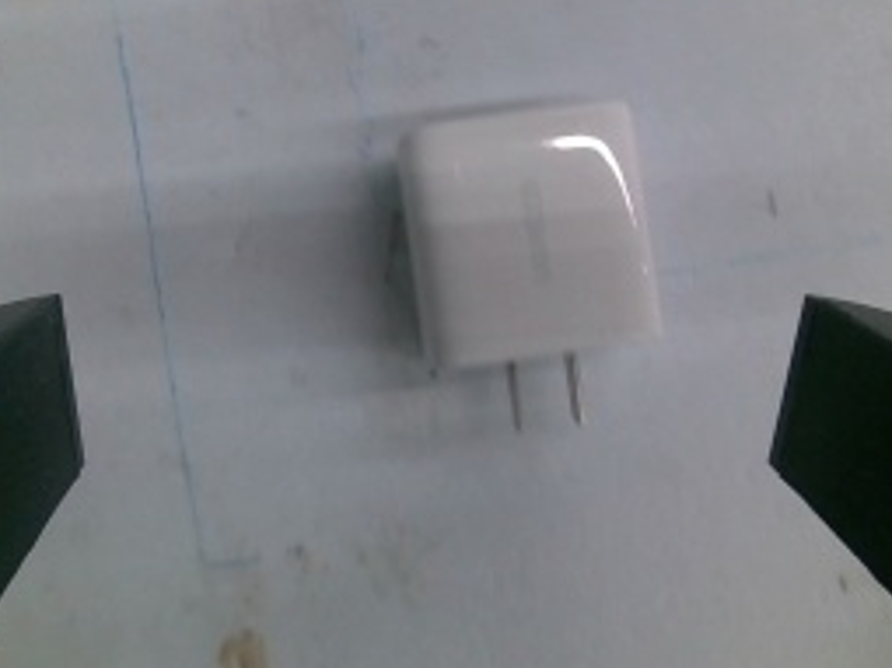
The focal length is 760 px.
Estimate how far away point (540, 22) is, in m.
0.174
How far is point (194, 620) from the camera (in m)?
0.171
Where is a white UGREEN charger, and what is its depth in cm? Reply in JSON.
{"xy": [522, 204], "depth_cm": 15.0}
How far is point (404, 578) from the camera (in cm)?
17.0
